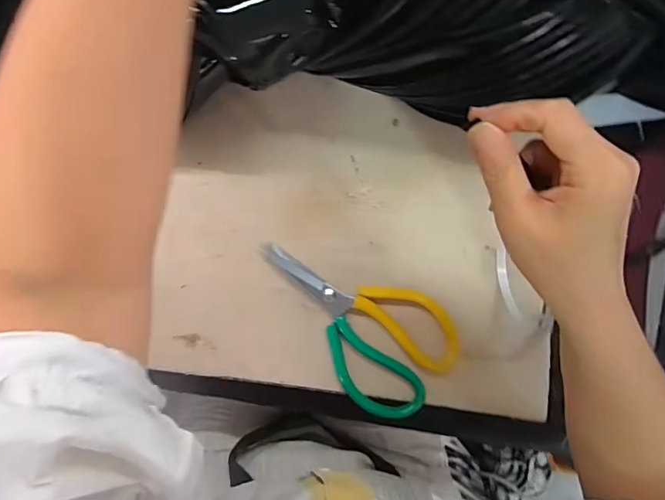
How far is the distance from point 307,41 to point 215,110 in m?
0.12

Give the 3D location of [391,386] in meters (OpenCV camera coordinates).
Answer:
(0.050, 0.120, 0.424)

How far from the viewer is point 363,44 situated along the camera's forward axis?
14.34 inches

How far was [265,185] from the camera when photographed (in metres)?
0.42

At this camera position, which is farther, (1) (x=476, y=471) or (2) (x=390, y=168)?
(1) (x=476, y=471)

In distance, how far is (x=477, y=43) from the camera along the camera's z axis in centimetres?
36.4

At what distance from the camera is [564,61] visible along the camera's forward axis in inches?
14.90

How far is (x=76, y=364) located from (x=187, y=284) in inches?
9.07

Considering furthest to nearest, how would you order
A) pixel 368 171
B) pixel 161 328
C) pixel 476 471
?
pixel 476 471, pixel 368 171, pixel 161 328

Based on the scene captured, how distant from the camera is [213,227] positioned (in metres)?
0.41

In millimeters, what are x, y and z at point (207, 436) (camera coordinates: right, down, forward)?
(-137, 198, 494)

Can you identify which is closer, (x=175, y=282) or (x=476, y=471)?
(x=175, y=282)

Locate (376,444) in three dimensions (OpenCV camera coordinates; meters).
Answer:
(0.045, 0.211, 0.522)

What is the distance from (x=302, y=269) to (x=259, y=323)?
0.205 feet

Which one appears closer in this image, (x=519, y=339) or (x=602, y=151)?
(x=602, y=151)

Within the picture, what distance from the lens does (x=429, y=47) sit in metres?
0.38

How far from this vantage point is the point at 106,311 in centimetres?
20.2

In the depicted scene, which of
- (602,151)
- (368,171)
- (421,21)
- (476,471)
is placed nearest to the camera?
(602,151)

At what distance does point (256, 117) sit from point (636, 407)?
35.9cm

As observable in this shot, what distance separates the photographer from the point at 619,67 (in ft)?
1.31

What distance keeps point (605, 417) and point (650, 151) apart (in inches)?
13.02

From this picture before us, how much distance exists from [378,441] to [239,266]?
0.26m

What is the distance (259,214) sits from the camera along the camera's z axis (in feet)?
1.36
